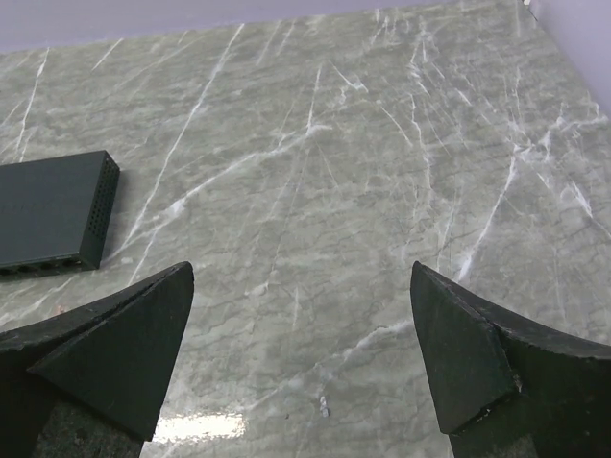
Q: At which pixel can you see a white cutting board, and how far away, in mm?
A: not in this picture
Q: Let me check the distance from the surface at (216, 394) to the surface at (55, 279). Give it in mm. A rough figure will do. Number only.
A: 155
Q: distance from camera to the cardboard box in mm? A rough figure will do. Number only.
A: not in this picture
Q: Where in the image can you see a switch?
A: (51, 212)
Q: Check whether the distance from the camera to the surface at (209, 303) is below 600 mm.
A: yes
